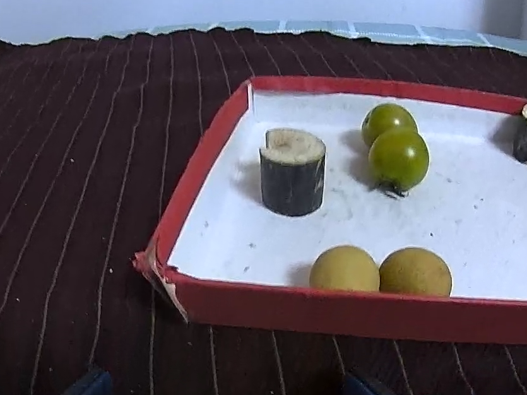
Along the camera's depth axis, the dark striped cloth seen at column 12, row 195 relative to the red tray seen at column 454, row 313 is farther.
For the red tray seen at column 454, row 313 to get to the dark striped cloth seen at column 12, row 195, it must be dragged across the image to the left.
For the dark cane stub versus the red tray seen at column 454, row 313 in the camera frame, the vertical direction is up.
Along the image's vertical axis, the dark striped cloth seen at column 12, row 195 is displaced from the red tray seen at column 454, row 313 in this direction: up.
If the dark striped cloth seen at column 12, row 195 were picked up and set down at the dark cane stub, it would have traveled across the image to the right.
